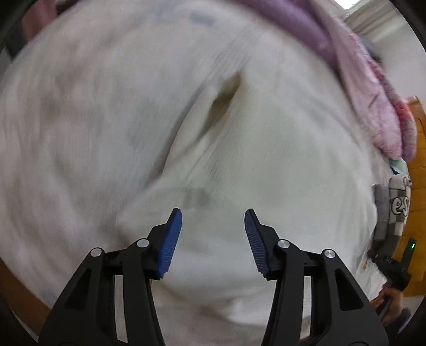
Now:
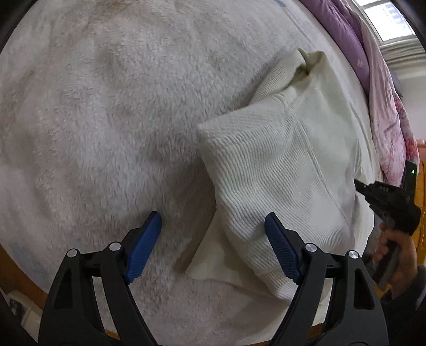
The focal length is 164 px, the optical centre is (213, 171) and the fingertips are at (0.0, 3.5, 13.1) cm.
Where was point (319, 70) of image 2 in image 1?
[239, 98]
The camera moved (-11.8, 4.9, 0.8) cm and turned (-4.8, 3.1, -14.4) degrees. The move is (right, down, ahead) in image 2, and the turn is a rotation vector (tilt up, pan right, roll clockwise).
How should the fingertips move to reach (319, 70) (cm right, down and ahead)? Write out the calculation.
In image 1: (239, 98)
Lens distortion: too large to triangulate
Estimated depth ≈ 14.6 cm
Right of the camera ≈ 13.7 cm
Down from the camera ≈ -13.0 cm
Offset = (right, down, depth) - fingertips = (13.7, -13.0, 14.6) - (0.0, 3.5, 13.1) = (13.7, -16.5, 1.5) cm
Is that point where the fingertips would close? no
